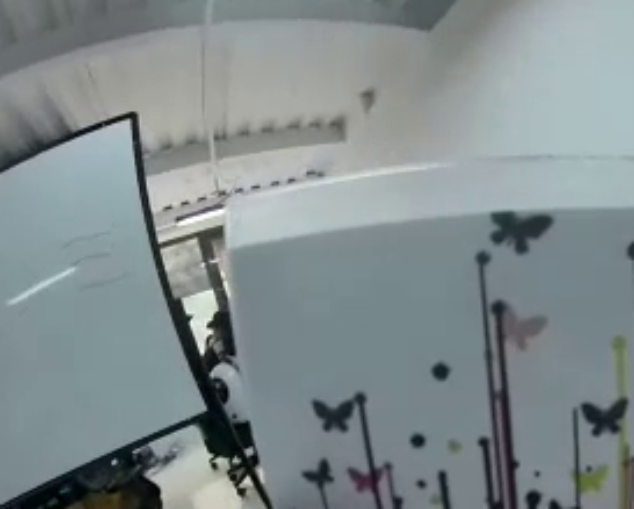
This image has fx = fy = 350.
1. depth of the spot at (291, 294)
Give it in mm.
87
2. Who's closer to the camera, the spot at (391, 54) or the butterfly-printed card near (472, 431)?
butterfly-printed card near (472, 431)
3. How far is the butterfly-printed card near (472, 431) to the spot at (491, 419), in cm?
0.5
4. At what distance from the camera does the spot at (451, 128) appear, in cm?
235.6
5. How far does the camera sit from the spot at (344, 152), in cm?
431.3
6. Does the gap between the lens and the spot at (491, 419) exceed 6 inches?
no
